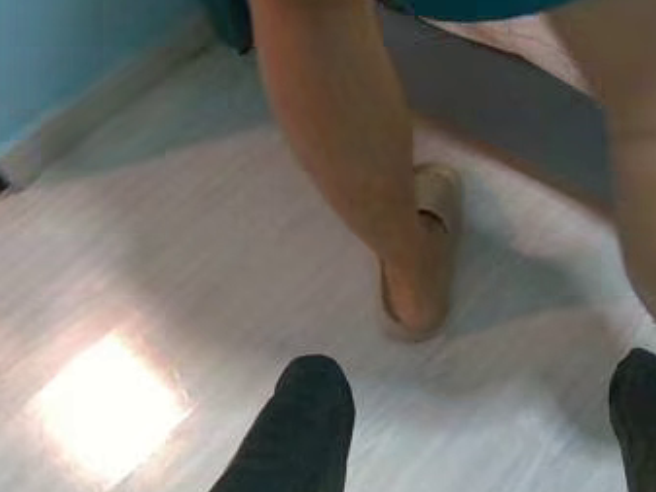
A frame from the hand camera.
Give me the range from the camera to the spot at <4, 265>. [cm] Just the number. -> 110.0
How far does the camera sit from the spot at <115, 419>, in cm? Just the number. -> 90.7
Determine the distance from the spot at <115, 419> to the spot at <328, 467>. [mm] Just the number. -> 870
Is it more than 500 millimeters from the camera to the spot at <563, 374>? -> yes
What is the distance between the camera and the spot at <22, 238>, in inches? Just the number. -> 44.3
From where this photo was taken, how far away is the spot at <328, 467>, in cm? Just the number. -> 8.5
